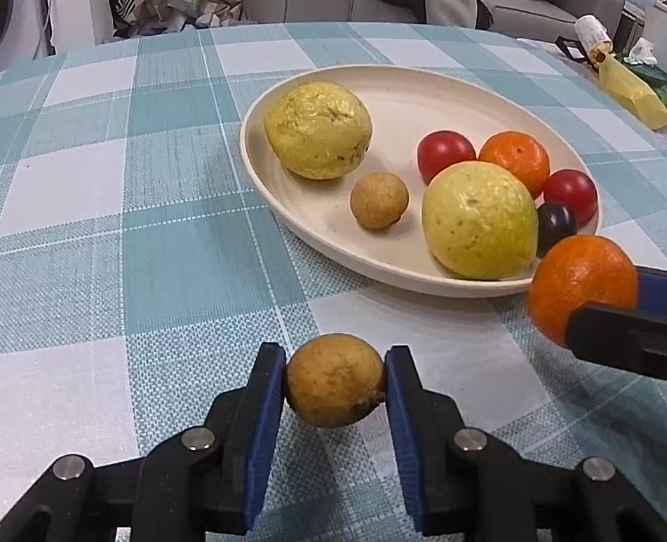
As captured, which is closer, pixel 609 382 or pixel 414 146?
pixel 609 382

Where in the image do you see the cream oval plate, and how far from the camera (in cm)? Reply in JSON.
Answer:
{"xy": [416, 86], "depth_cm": 28.0}

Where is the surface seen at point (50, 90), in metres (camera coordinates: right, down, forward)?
(-0.235, -0.146, 0.278)

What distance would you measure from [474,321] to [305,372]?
9.2 cm

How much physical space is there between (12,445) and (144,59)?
1.074 feet

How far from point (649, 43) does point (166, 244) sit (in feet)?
3.105

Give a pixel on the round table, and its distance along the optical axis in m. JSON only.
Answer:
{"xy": [17, 254], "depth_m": 0.169}

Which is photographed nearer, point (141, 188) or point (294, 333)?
point (294, 333)

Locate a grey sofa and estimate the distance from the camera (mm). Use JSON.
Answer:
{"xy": [528, 17], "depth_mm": 1124}

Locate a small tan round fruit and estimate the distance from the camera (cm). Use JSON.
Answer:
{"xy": [379, 200], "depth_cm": 18.4}

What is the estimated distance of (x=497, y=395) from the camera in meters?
0.152

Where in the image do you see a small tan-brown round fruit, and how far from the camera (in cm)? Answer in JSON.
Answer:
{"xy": [336, 381], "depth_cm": 10.9}

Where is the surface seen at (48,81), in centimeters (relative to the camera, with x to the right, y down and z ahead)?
(-25.0, -16.1, 28.9)

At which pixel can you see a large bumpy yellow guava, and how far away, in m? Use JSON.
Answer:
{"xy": [318, 130], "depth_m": 0.185}

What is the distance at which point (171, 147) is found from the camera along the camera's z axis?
0.768 feet

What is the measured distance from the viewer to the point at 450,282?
14.9 cm

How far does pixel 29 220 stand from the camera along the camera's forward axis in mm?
184

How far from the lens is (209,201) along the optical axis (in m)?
0.207

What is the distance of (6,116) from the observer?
0.250 meters

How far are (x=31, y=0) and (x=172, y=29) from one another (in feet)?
2.011

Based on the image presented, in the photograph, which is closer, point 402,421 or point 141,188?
point 402,421

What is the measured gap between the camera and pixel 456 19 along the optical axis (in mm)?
1012

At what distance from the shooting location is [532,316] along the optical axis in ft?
0.449
